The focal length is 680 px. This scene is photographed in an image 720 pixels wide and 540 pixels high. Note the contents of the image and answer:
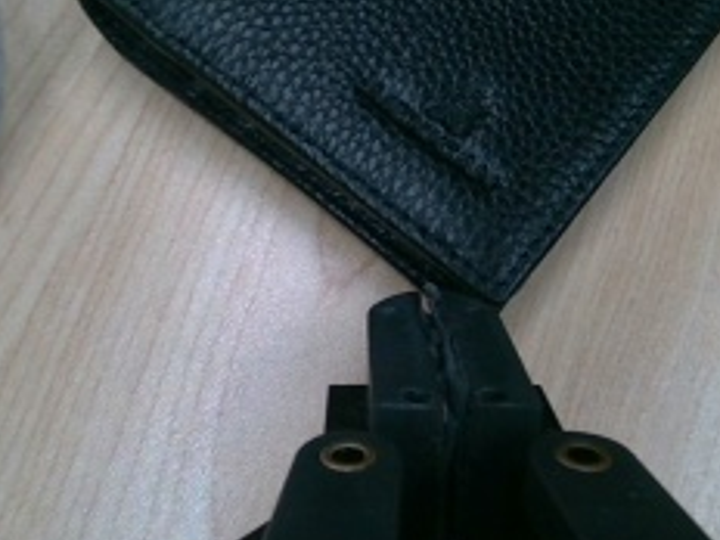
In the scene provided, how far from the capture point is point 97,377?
4.42 inches

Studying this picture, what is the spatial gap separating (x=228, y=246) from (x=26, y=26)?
0.199 feet

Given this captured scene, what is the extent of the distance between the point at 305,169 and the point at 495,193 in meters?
0.032

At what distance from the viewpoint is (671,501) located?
0.208ft

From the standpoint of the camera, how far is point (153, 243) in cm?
12.0

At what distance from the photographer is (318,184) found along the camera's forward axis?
0.384ft

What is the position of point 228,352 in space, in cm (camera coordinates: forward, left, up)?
(11.5, 2.3, -1.4)

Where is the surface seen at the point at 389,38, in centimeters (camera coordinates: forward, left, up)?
(11.8, -0.5, 3.9)

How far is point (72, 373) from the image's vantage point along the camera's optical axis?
11.2 centimetres

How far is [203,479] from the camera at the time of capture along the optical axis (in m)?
0.108

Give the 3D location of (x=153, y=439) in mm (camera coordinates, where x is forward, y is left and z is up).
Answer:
(110, 34, -28)

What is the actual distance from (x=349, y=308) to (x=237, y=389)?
0.078 ft

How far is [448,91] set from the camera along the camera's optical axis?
0.115m

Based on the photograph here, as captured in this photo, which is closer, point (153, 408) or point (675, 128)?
point (153, 408)

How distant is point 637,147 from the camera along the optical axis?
0.132 m

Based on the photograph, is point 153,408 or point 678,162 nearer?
point 153,408

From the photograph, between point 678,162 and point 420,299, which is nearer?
point 420,299

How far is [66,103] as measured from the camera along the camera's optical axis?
0.128 metres

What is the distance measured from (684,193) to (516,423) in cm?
7.7

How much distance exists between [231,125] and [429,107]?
37 millimetres

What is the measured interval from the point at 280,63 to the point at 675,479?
9.7cm
